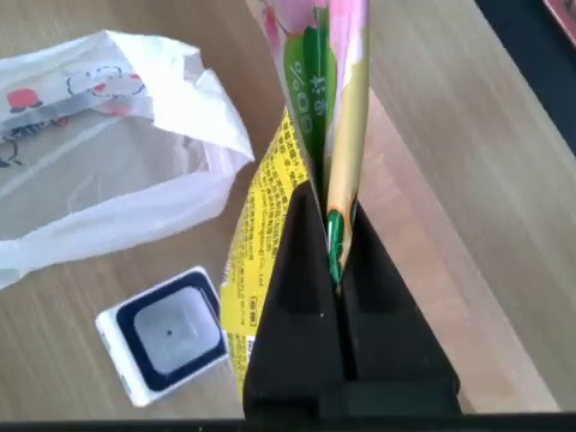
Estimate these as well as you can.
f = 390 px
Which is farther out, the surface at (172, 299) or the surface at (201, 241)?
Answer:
surface at (201, 241)
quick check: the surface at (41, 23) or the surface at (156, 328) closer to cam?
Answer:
surface at (156, 328)
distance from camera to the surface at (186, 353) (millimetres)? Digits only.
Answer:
386
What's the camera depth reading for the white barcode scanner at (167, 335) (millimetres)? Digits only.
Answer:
382
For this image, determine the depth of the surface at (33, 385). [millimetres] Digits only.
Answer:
362
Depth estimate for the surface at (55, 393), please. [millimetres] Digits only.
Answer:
367
